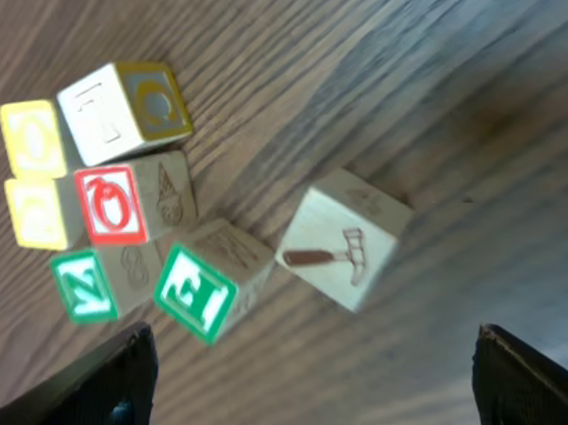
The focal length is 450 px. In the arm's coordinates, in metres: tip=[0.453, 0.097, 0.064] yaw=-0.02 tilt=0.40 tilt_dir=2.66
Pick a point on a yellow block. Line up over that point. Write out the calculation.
Yellow block: pixel (29, 119)
Going straight down, the gripper lands at: (362, 269)
Gap right in the picture ≈ -0.132 m
Gap up in the picture ≈ 0.039 m
Picture right, in the arm's axes = (cos(yaw), sin(yaw)) = (cos(-0.02), sin(-0.02)) = (1.000, -0.020)
Picture up, in the arm's axes = (-sin(yaw), cos(yaw)) = (0.020, 1.000)
Move = gap right × picture right + gap up × picture up = -0.132 × (1.000, -0.020) + 0.039 × (0.020, 1.000) = (-0.131, 0.042) m
New position = tip + move = (0.453, 0.097) + (-0.131, 0.042) = (0.322, 0.139) m
Length of the move = √((-0.131)² + 0.042²) = 0.138 m
Lined up before moving (within 0.02 m)? 0.138 ≥ 0.02, so no
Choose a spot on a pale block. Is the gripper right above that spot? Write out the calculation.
Pale block: pixel (336, 249)
Going straight down, the gripper lands at: (362, 269)
Gap right in the picture ≈ -0.008 m
Gap up in the picture ≈ 0.006 m
Picture right, in the arm's axes = (cos(yaw), sin(yaw)) = (cos(-0.02), sin(-0.02)) = (1.000, -0.020)
Picture up, in the arm's axes = (-sin(yaw), cos(yaw)) = (0.020, 1.000)
Move = gap right × picture right + gap up × picture up = -0.008 × (1.000, -0.020) + 0.006 × (0.020, 1.000) = (-0.008, 0.006) m
New position = tip + move = (0.453, 0.097) + (-0.008, 0.006) = (0.445, 0.103) m
Length of the move = √((-0.008)² + 0.006²) = 0.010 m
Lined up (within 0.02 m)? 0.010 < 0.02, so yes
